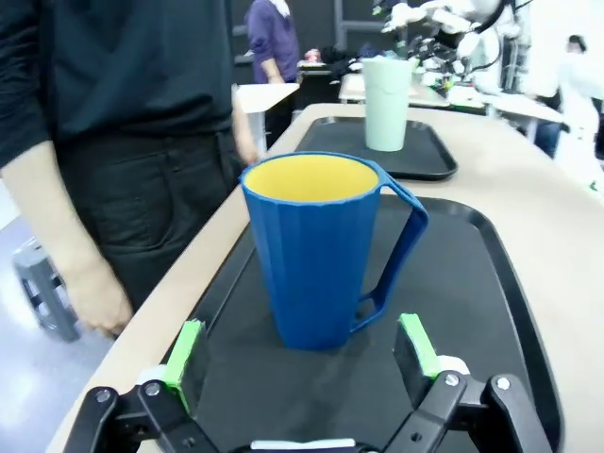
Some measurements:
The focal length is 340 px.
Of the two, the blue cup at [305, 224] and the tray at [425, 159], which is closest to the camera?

blue cup

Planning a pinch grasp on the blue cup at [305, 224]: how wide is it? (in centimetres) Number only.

10.0

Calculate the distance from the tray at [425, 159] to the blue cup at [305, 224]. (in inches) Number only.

17.4

